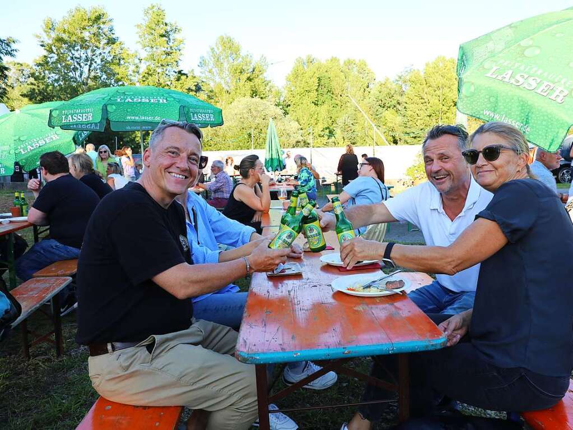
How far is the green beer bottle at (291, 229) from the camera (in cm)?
247.9
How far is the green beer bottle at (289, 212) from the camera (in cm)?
259.6
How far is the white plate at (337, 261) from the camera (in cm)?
261.7
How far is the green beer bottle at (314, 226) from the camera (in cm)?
285.2
